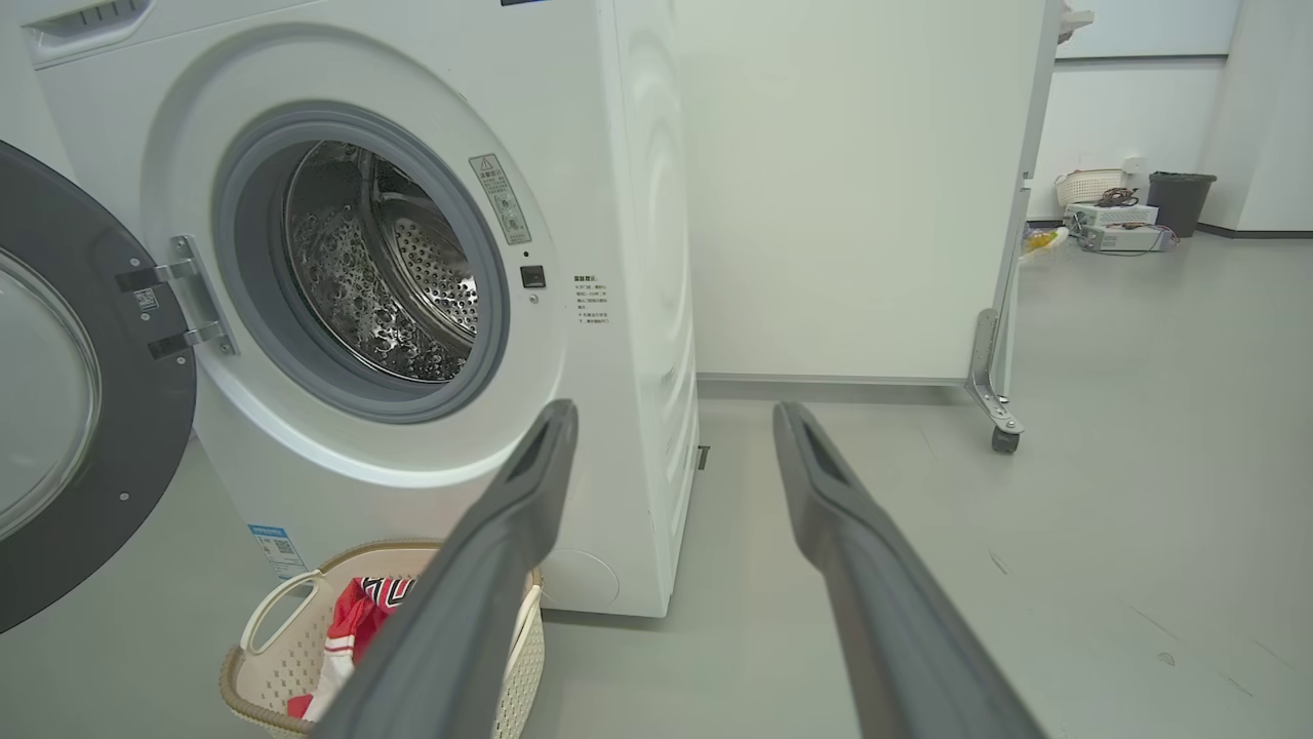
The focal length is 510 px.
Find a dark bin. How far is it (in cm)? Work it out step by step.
Pixel: (1179, 196)
Opposite edges: (1147, 201), (1202, 207)
Size in the image = √((1202 - 1147)² + (207 - 201)²) = 55 px
Actual size ≈ 21.7 cm
Depth = focal length · actual size / size in the image = 510 · 21.7 / 55 = 201.2 cm
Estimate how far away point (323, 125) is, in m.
0.407
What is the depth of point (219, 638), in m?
0.633
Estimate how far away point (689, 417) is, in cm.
79.5
